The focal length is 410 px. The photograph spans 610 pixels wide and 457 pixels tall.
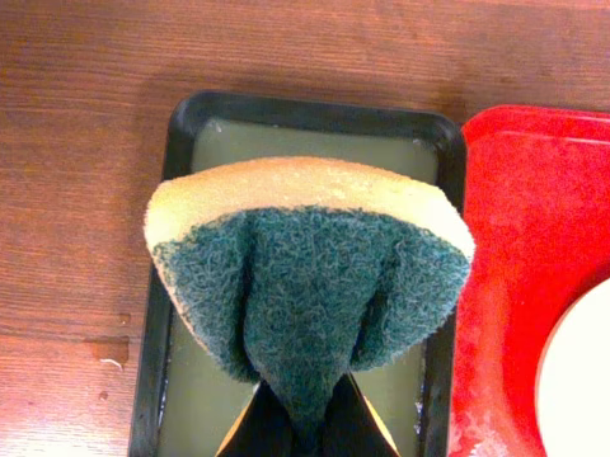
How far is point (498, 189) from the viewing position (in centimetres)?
29.4

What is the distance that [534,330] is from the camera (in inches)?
11.21

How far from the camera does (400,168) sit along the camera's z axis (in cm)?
29.3

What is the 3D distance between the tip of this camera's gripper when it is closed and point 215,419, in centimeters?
21.4

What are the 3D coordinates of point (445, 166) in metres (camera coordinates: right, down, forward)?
(0.096, -0.042, 0.279)

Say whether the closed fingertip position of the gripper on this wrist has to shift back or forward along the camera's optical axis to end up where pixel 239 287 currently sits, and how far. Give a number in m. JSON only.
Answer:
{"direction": "back", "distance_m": 0.025}

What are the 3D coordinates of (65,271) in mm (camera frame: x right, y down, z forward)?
(-169, 30, 292)

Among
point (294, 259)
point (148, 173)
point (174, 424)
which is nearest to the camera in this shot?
point (294, 259)

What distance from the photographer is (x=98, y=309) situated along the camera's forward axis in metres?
0.289

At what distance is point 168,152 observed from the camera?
25.8 cm

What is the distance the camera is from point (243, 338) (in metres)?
0.077

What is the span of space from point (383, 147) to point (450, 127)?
5.1 cm

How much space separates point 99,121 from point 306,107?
0.155m

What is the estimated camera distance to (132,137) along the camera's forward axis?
0.991 ft

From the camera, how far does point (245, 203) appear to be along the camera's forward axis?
63 millimetres

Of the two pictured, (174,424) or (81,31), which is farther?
(81,31)

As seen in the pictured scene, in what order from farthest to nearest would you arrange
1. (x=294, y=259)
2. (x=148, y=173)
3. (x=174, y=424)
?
(x=148, y=173)
(x=174, y=424)
(x=294, y=259)

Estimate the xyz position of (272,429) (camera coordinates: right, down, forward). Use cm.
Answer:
(-0.5, 3.0, 6.2)

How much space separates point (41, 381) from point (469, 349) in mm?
296

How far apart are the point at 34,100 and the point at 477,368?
14.63 inches

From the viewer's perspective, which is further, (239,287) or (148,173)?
(148,173)

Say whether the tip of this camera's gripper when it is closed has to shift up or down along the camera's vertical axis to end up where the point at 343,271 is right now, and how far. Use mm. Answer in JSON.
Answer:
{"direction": "up", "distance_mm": 27}

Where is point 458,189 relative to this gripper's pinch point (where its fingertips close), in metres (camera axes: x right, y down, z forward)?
(0.097, -0.059, 0.167)

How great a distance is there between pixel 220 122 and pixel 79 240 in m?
0.131

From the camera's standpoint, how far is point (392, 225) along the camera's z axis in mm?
64

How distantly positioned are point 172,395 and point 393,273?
0.256 meters
